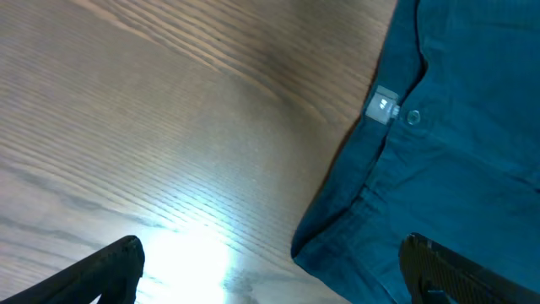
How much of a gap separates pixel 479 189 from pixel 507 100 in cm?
12.2

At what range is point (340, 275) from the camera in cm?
33.1

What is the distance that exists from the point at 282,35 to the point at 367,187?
8.24 inches

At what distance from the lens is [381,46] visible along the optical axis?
0.335 meters

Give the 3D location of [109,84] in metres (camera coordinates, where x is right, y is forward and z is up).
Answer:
(-0.180, 0.300, 0.075)

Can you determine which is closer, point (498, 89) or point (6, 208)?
point (6, 208)

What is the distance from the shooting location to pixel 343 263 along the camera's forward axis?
0.331 metres

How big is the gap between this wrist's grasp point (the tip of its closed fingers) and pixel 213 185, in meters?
0.229

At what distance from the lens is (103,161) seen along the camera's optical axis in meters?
0.301

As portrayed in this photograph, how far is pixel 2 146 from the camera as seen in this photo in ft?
0.949

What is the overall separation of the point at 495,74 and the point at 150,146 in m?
0.441

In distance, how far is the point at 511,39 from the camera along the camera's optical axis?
0.355 meters

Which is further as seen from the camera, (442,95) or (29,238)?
(442,95)

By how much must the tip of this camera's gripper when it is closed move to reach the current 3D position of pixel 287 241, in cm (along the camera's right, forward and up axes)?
(1.9, 23.0, -7.1)

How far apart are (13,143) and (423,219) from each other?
482mm

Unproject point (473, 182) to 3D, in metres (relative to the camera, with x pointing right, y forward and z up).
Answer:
(0.261, 0.352, -0.039)

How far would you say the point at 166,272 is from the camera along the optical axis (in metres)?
0.310

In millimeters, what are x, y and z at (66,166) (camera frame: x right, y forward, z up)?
(-225, 297, -15)

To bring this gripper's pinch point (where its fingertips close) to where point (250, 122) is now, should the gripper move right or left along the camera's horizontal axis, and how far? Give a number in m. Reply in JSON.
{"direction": "left", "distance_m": 0.025}

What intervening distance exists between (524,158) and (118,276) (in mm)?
473

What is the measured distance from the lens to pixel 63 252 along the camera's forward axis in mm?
298

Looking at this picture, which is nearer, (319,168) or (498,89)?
(319,168)

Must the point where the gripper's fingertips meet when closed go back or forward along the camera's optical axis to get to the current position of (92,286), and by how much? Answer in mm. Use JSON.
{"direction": "back", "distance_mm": 27}

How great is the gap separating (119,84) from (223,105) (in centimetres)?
11.6

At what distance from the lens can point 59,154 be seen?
296 mm
